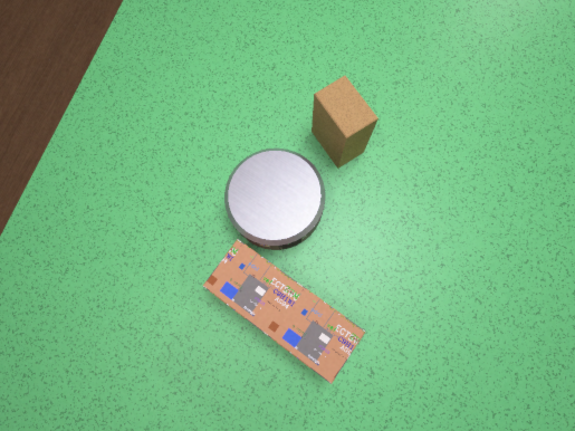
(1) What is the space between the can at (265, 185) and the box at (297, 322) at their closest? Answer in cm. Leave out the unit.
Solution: 0.5
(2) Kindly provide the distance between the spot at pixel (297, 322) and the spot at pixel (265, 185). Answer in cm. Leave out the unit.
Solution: 11.3
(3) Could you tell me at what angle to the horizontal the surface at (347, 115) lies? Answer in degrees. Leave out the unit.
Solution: 0
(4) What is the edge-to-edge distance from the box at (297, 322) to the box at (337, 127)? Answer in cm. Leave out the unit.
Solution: 10.8
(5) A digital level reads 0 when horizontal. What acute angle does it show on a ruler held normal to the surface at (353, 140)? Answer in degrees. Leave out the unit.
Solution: 1
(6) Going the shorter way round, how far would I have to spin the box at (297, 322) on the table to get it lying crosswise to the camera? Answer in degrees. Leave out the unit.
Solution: 36
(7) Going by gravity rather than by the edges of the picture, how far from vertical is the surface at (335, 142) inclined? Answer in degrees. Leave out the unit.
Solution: 0
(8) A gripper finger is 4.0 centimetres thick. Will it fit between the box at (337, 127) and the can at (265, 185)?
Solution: no
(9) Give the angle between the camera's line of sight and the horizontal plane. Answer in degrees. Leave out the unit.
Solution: 77
